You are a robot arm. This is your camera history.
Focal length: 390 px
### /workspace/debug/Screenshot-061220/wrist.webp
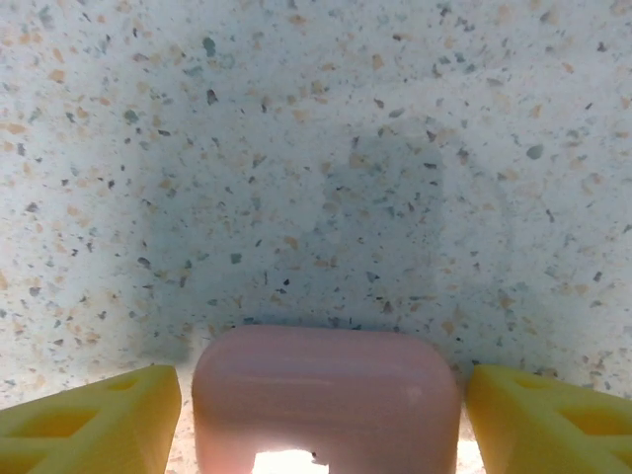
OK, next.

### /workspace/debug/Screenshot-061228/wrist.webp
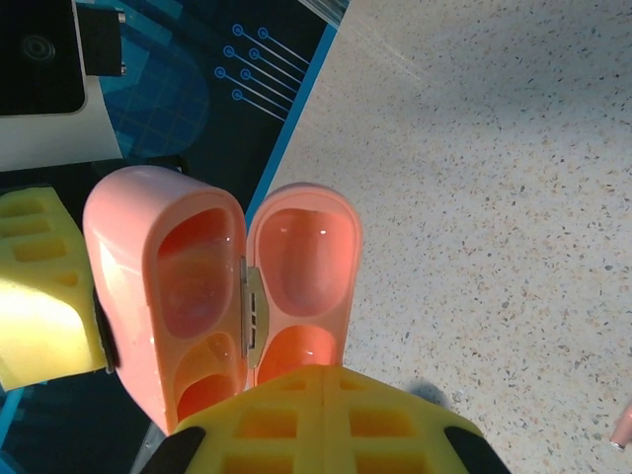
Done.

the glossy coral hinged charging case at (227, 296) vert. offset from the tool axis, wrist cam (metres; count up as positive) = +0.019
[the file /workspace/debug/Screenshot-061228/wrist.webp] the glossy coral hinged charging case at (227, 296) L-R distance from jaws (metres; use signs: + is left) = +0.023
